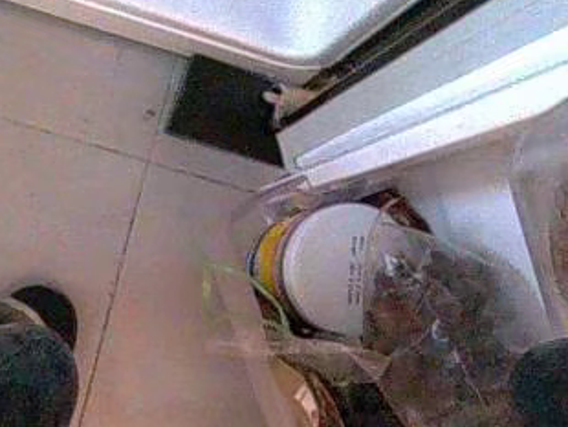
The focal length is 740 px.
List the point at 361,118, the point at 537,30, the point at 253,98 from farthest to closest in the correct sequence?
1. the point at 253,98
2. the point at 361,118
3. the point at 537,30

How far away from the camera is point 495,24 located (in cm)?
30.1

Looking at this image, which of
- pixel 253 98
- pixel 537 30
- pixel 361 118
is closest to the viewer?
pixel 537 30

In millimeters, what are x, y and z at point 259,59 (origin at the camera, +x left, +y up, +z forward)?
(19, 110, 541)

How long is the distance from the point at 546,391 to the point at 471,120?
213mm

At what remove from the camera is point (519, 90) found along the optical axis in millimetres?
267

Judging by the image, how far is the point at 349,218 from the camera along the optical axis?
0.413 m

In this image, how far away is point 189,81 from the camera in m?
0.594

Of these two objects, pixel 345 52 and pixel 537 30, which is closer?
pixel 537 30

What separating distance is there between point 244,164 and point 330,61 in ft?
0.491

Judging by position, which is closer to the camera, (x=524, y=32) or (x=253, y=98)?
(x=524, y=32)

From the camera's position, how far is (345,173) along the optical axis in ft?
1.477

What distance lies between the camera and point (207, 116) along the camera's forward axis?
23.74 inches

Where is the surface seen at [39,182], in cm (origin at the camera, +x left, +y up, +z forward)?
(19.8, 2.5, 58.3)

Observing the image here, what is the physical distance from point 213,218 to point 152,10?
18.3 centimetres

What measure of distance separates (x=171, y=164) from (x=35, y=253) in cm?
13.3

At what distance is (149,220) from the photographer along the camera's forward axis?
0.606 m

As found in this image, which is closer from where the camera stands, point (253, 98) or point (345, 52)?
point (345, 52)

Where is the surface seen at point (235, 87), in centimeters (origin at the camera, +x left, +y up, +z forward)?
(4.0, 10.1, 59.8)

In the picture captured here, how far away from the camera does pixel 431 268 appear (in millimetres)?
374

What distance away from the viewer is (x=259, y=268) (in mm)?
486

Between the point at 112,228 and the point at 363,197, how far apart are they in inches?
9.27

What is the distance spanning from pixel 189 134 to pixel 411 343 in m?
0.300
